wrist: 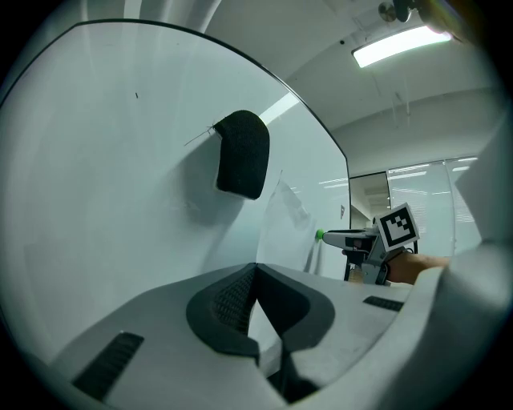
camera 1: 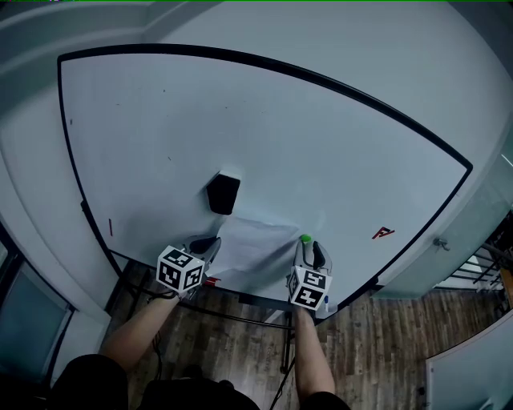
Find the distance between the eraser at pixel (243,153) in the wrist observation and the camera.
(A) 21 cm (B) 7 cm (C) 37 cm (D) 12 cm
(D)
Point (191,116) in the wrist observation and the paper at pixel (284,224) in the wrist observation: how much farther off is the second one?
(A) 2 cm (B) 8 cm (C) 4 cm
(B)
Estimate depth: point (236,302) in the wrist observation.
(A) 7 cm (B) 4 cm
(A)
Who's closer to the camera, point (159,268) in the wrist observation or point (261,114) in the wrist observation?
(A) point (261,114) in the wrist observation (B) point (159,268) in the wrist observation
(B)
